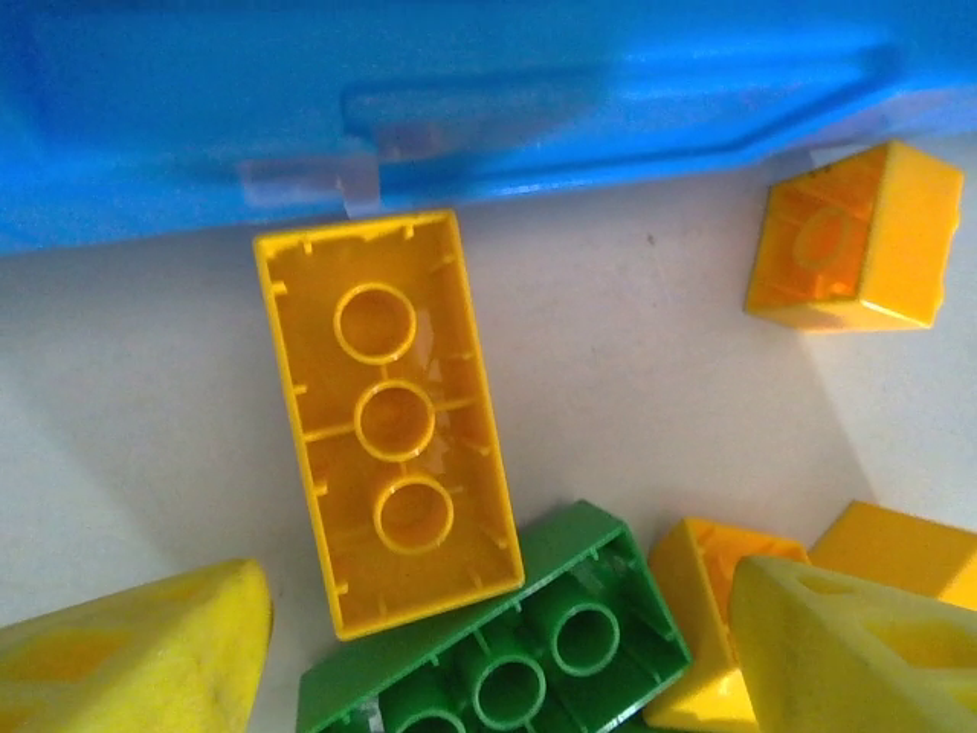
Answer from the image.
1. Reading the picture as a north-up map, is the small orange-yellow brick located at [855, 237] further north than the long yellow brick located at [390, 420]?
A. yes B. no
A. yes
2. If this photo were rotated 90 degrees counterclockwise, would the small orange-yellow brick located at [855, 237] be below or above the long yellow brick located at [390, 420]?
A. above B. below
A. above
3. Viewing this photo the right way up, on which side of the small orange-yellow brick located at [855, 237] does the green brick located at [504, 657] appear: right or left?
A. left B. right
A. left
4. If pixel rows were numbered from the bottom of the photo upward, which of the small orange-yellow brick located at [855, 237] or the long yellow brick located at [390, 420] would sit on a lower-numbered row?
A. the small orange-yellow brick B. the long yellow brick
B. the long yellow brick
